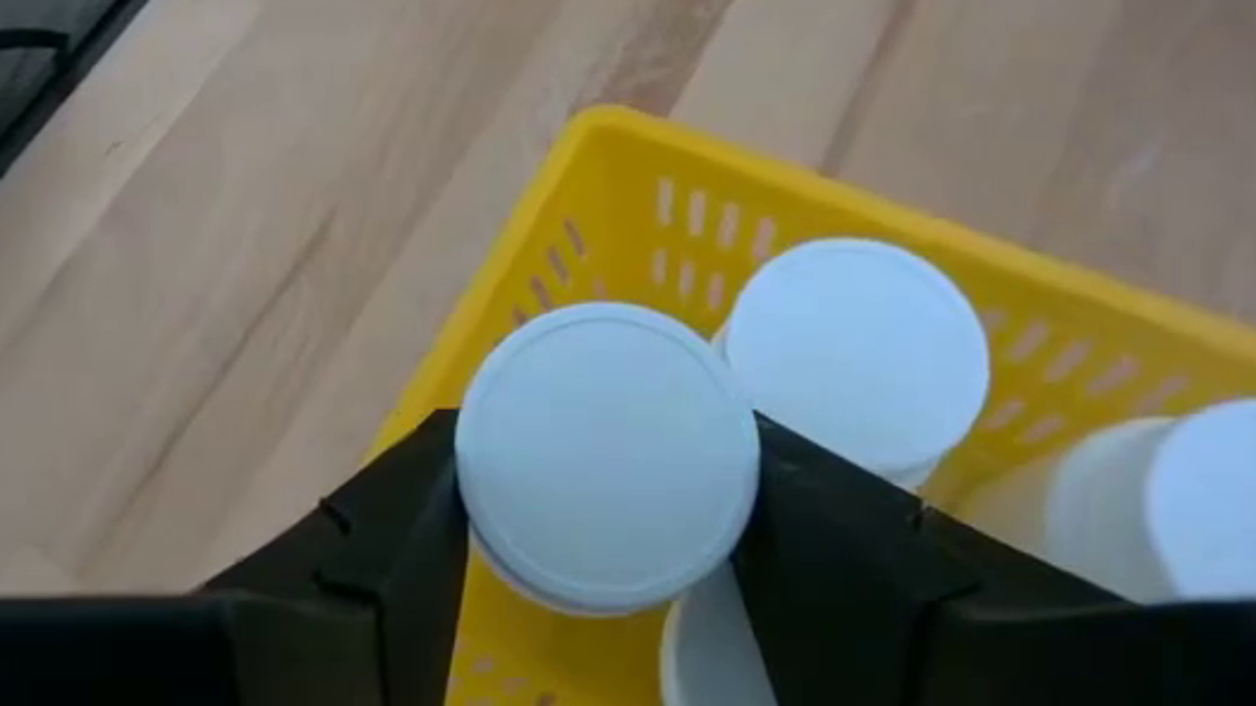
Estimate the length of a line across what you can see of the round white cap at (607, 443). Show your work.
Physical span ≈ 3.8 cm
Endpoints: (607, 305), (607, 613)
Span in pixels = 613 − 305 = 308 px
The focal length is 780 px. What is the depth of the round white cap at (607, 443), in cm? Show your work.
Depth = focal length × physical span ÷ span in pixels = 780 × 3.8 ÷ 308 = 9.6 cm
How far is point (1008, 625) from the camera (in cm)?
5.0
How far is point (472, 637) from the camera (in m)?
0.166
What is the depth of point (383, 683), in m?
0.063
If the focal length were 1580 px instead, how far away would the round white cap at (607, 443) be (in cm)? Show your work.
Depth = focal length × physical span ÷ span in pixels = 1580 × 3.8 ÷ 308 = 19.5 cm
